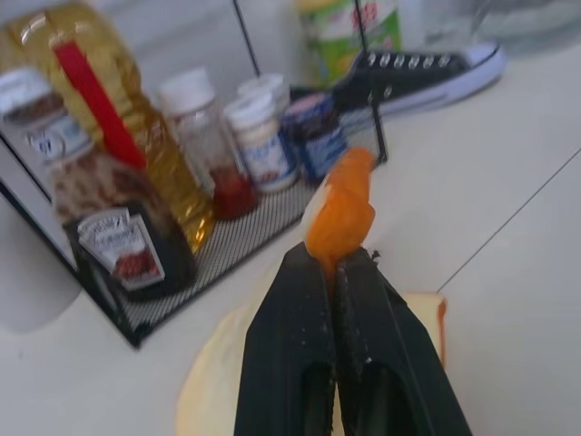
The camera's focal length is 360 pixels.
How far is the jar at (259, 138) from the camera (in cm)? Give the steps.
True size ≈ 10.7 cm
Edge pixels: (245, 96), (277, 190)
Size in the image = sqrt((277 - 245)^2 + (190 - 96)^2) = 99 px
Depth = focal length * true size / size in the image = 360 * 10.7 / 99 = 38.9 cm
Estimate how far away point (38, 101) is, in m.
0.239
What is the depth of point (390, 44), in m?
0.531
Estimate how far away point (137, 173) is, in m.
0.284
